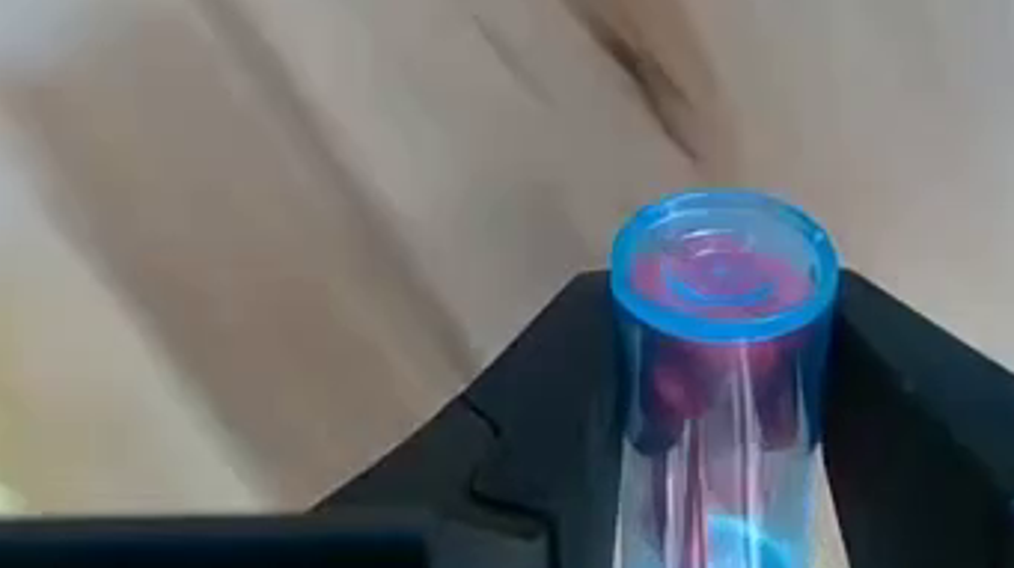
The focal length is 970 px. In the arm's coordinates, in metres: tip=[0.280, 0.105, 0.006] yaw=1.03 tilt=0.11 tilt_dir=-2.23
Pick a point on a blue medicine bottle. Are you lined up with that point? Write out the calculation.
Blue medicine bottle: at (721, 394)
Where the gripper would land: (726, 308)
Error right in the image ~ 0.000 m
Error up in the image ~ 0.002 m
Image right, in the arm's axes = (cos(yaw), sin(yaw)) = (cos(1.03), sin(1.03)) = (0.515, 0.857)
Image up, in the arm's axes = (-sin(yaw), cos(yaw)) = (-0.857, 0.515)
Move = error right * image right + error up * image up = 0.000 * (0.515, 0.857) + 0.002 * (-0.857, 0.515) = (-0.002, 0.001) m
Target = tip + move = (0.280, 0.105) + (-0.002, 0.001) = (0.278, 0.106) m
Length of the move = sqrt((-0.002)**2 + 0.001**2) = 0.002 m
Lined up (within 0.02 m)? 0.002 < 0.02, so yes
